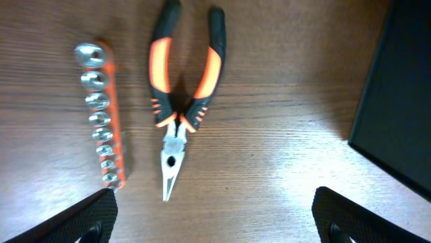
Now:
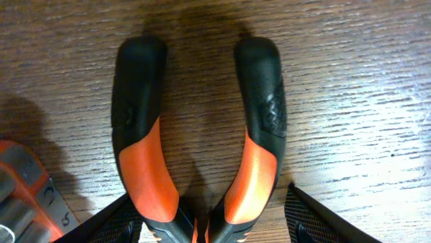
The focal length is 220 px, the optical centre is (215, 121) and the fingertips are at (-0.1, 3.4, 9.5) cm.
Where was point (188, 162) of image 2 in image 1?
[178, 70]
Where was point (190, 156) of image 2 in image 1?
[180, 67]
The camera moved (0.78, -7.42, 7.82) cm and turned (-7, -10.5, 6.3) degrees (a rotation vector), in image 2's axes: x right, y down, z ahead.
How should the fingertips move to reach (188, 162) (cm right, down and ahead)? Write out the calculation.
Same point in image 1: (178, 70)
Lens distortion: small
Corrected for the turn = (178, 70) rotated by (7, 10.5, -6.3) degrees = (211, 44)
Parallax in y = 44 - 162 = -118 px
Pixels from centre = 44 - 121 = -77 px
Depth = (focal length × move down - pixels from centre × move ahead) / parallax = (220 × (-7.42) - (-77) × 7.82) / (-118) = (-1632.4 - (-602.14)) / (-118) = -1030.26 / (-118) = 8.7 cm
Right of the camera = (x - centre x) × depth / focal length = (188 - 215) × 8.7 / 220 = -1.1 cm
Down from the camera = (y - centre y) × depth / focal length = (162 - 121) × 8.7 / 220 = 1.6 cm
From the fingertips = (right, down, depth) - fingertips = (-1.1, 1.6, 8.7) - (-0.1, 3.4, 9.5) = (-1.0, -1.8, -0.8) cm
Is that point where the fingertips would close? no
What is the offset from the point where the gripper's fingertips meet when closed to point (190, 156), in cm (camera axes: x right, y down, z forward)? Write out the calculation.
Same point in image 1: (180, 67)
Lens distortion: small
Corrected for the turn = (180, 67) rotated by (7, 10.5, -6.3) degrees = (213, 41)
Parallax in y = 41 - 156 = -115 px
Pixels from centre = 41 - 121 = -80 px
Depth = (focal length × move down - pixels from centre × move ahead) / parallax = (220 × (-7.42) - (-80) × 7.82) / (-115) = (-1632.4 - (-625.6)) / (-115) = -1006.8 / (-115) = 8.8 cm
Right of the camera = (x - centre x) × depth / focal length = (190 - 215) × 8.8 / 220 = -1.0 cm
Down from the camera = (y - centre y) × depth / focal length = (156 - 121) × 8.8 / 220 = 1.4 cm
From the fingertips = (right, down, depth) - fingertips = (-1.0, 1.4, 8.8) - (-0.1, 3.4, 9.5) = (-0.9, -2.0, -0.7) cm
Is that point where the fingertips would close? no
